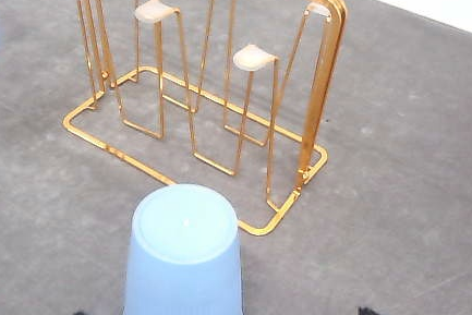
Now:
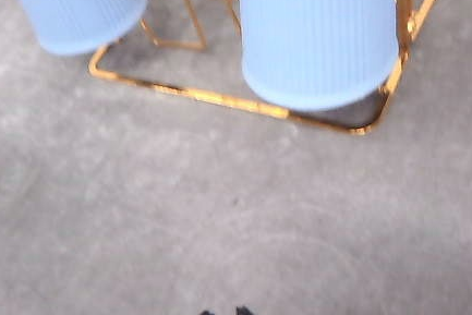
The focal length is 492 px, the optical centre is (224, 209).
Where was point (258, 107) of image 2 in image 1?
hidden
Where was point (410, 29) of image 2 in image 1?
[305, 176]
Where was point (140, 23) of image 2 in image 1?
[115, 101]
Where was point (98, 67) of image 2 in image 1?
[71, 122]
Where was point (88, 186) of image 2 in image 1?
[41, 213]
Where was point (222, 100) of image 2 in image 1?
[165, 180]
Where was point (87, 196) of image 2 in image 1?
[38, 221]
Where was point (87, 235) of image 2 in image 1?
[31, 251]
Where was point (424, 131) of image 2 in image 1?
[297, 246]
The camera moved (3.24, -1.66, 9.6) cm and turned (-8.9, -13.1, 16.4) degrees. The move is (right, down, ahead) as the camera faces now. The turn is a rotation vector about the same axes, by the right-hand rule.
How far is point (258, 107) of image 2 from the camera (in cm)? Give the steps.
Same point in image 1: hidden, so can't triangulate
Depth by eye: about 31.7 cm
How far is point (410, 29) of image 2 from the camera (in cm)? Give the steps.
Same point in image 1: (305, 176)
Lens distortion: small
Corrected for the turn = (305, 176) rotated by (8.9, 13.1, -16.4) degrees = (404, 53)
Parallax in y = 53 - 29 = 24 px
Pixels from centre = 53 - 209 = -156 px
Depth = (focal length * move down - pixels from centre * move ahead) / parallax = (492 * (-1.66) - (-156) * 9.6) / 24 = (-816.72 - (-1497.6)) / 24 = 680.88 / 24 = 28.4 cm
